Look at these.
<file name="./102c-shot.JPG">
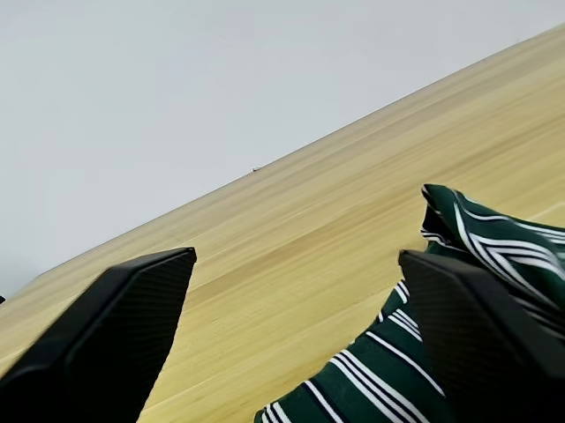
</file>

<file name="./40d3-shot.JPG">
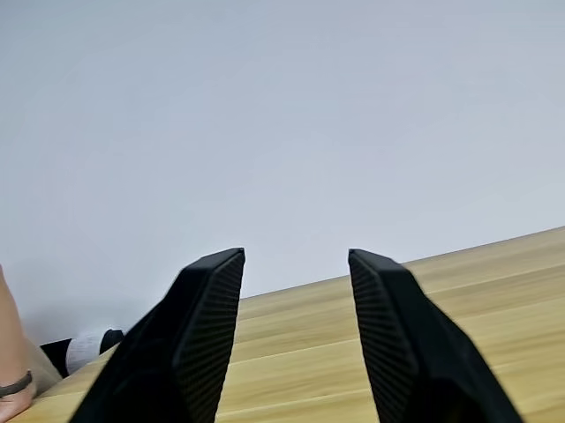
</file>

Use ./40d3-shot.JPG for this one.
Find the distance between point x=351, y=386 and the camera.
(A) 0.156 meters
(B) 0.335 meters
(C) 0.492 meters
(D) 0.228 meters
B
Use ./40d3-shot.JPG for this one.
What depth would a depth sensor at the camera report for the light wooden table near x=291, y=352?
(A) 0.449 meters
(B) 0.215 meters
A
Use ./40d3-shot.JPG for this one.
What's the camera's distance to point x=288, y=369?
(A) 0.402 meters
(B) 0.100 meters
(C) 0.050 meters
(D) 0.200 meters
A
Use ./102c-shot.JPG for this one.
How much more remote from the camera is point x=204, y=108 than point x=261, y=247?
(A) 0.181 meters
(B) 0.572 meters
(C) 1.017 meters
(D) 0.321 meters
D
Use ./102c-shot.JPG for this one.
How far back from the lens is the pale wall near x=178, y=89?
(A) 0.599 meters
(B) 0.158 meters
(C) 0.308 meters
A
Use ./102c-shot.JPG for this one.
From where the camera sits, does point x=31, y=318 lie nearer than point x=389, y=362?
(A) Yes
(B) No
B
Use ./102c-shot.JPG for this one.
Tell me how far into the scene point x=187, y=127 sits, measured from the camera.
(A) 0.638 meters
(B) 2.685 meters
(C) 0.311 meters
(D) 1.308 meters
A
